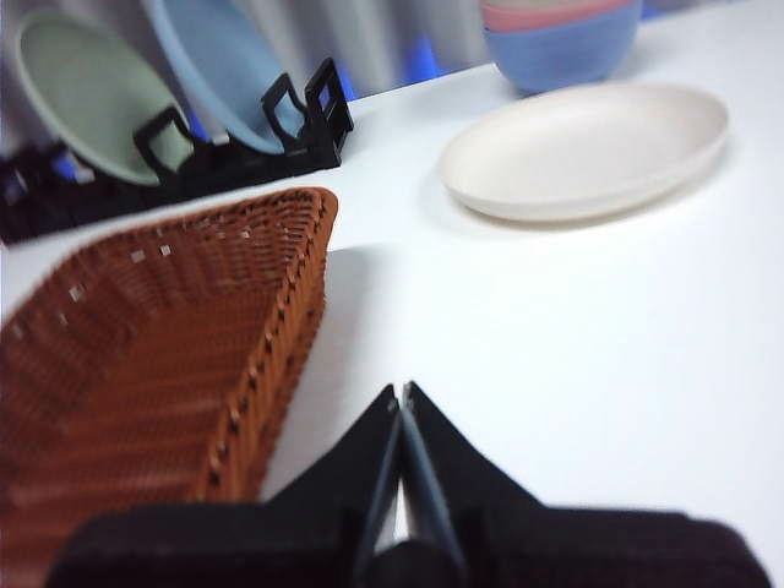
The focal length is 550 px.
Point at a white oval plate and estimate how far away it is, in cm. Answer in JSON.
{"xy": [587, 150], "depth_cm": 43.6}
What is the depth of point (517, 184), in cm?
42.4
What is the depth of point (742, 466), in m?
0.204
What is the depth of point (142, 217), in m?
0.610
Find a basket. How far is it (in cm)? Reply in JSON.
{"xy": [148, 355], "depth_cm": 36.4}
